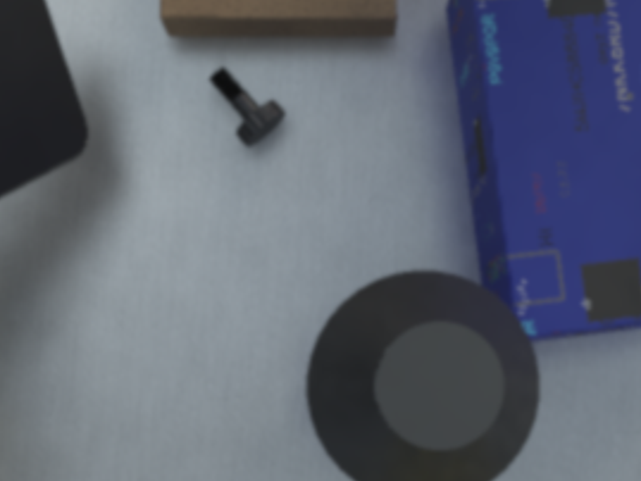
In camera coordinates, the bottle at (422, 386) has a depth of 0.29 metres.
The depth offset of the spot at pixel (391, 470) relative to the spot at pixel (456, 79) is -0.15 metres.
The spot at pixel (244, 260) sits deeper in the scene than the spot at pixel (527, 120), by 0.07 metres.
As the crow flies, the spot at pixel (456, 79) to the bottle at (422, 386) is 0.21 metres.
